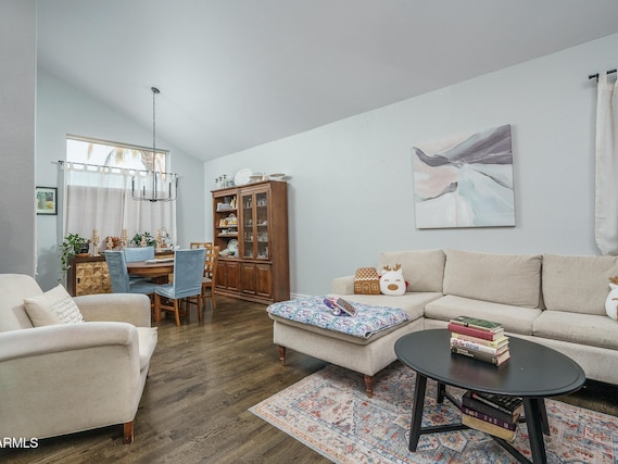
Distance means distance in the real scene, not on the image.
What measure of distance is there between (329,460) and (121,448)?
1037 mm

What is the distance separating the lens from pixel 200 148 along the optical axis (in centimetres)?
576

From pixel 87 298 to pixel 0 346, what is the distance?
0.85m

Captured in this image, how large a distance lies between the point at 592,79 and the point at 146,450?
13.0ft

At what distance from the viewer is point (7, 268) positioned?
2326mm

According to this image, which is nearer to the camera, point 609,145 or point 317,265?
point 609,145

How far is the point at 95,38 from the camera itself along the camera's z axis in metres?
3.66

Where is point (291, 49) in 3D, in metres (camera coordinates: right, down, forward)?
(-0.17, -1.83, 3.15)

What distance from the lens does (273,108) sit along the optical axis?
13.6 feet

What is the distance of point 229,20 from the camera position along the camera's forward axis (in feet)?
9.69

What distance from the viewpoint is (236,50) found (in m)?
3.32

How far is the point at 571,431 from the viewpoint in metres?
1.65

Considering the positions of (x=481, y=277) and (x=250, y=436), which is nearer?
(x=250, y=436)

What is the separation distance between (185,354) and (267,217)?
228 cm

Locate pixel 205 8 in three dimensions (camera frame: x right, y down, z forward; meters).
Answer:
(-0.94, -2.05, 2.88)

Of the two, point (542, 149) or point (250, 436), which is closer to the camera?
point (250, 436)

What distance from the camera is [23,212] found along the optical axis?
2383mm

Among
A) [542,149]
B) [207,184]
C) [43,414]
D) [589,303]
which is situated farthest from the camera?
[207,184]

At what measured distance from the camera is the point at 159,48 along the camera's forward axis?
3.54m

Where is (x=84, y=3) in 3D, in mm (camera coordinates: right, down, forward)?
(-2268, -2301, 3163)

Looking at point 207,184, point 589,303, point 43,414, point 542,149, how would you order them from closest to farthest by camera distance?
point 43,414, point 589,303, point 542,149, point 207,184

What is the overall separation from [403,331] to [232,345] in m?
1.57

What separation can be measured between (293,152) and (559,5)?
318cm
